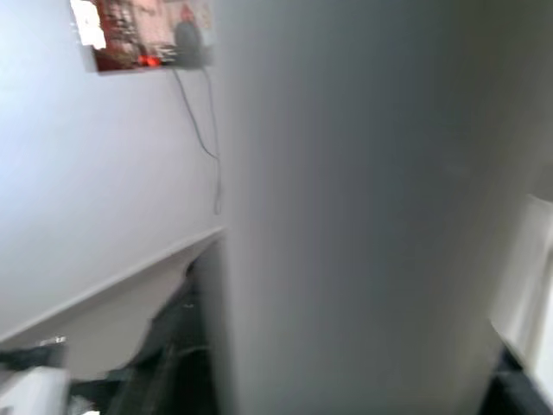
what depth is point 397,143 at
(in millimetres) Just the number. 43
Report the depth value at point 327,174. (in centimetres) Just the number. 4.6
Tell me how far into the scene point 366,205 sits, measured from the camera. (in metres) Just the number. 0.047
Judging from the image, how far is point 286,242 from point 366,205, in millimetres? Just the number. 12
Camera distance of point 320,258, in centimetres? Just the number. 5.0
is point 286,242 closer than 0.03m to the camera nope
